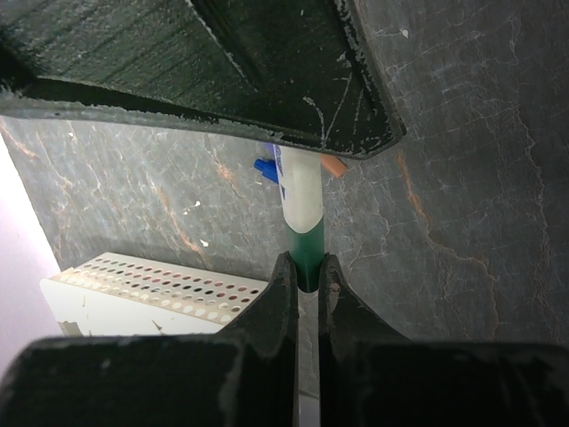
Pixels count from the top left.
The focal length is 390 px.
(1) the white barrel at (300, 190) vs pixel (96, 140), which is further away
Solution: Pixel (96, 140)
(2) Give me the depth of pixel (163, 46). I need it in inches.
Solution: 2.8in
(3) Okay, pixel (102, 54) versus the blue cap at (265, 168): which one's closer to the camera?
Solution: Pixel (102, 54)
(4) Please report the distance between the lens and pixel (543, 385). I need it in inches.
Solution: 1.2in
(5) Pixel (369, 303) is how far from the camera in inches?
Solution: 13.7in
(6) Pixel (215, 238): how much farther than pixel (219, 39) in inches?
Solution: 13.5in
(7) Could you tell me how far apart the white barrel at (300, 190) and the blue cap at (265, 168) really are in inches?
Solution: 8.8in
